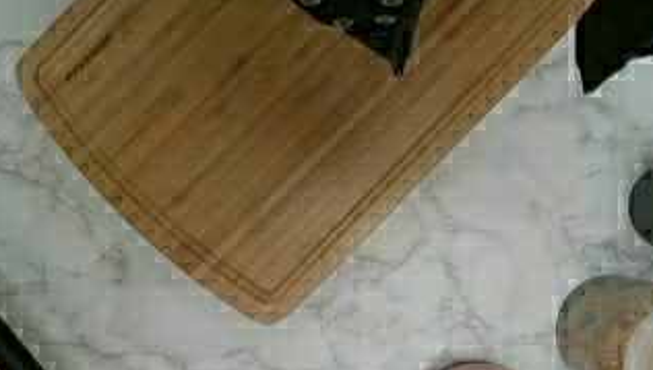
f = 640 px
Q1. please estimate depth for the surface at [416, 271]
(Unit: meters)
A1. 0.513 meters

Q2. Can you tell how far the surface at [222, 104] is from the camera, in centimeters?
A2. 51.0 centimeters

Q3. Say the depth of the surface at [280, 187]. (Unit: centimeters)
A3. 50.6 centimeters

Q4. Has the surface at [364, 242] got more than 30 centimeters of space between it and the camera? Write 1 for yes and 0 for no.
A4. 1

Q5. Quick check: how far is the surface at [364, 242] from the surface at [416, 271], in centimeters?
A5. 4.8 centimeters

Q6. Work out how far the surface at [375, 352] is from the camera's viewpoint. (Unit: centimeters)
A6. 51.3 centimeters

